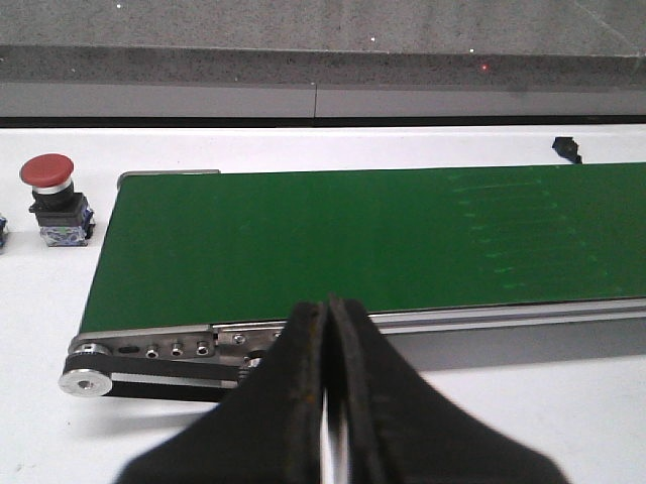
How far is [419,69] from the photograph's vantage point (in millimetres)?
558

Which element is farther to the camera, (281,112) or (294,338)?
(281,112)

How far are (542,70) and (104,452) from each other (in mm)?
565

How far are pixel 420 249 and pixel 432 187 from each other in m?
0.077

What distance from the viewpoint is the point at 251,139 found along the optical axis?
0.572 m

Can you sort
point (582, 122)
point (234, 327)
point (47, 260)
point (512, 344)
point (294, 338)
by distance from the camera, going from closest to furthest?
point (294, 338) < point (234, 327) < point (512, 344) < point (47, 260) < point (582, 122)

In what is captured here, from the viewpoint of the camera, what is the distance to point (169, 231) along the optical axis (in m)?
0.358

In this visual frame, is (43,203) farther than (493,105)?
No

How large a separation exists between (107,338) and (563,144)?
525 mm

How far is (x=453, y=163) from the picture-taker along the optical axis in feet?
1.839

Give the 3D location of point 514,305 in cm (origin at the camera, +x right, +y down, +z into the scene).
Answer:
(12.5, 5.6, 32.5)

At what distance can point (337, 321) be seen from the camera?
0.347 ft

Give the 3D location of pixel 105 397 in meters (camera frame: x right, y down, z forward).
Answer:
(-0.145, 0.119, 0.332)

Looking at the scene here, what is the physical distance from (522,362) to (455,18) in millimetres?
439

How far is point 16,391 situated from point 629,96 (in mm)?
713

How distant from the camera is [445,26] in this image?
60.3cm

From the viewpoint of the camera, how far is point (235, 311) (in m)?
0.308

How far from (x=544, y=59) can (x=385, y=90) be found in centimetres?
18.1

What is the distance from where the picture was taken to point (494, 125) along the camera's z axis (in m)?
0.628

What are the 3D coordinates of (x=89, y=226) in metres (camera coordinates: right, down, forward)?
(-0.207, 0.006, 0.440)

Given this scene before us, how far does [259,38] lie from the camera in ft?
1.784

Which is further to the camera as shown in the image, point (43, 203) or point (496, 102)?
point (496, 102)

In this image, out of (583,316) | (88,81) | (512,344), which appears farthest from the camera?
(88,81)
